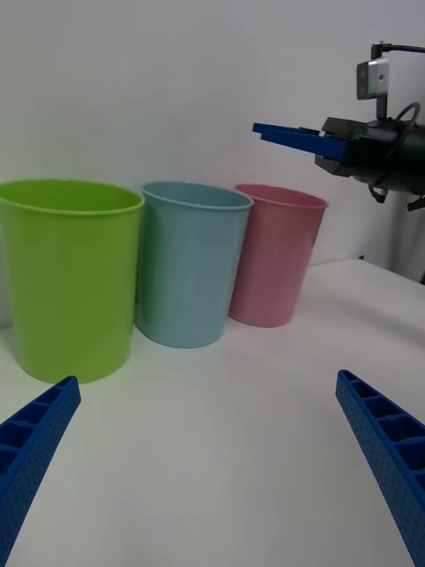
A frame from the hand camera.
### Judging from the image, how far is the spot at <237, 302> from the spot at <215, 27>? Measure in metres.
0.431 meters

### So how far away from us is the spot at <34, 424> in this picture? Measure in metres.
0.118 meters

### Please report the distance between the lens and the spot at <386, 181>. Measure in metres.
0.370 meters

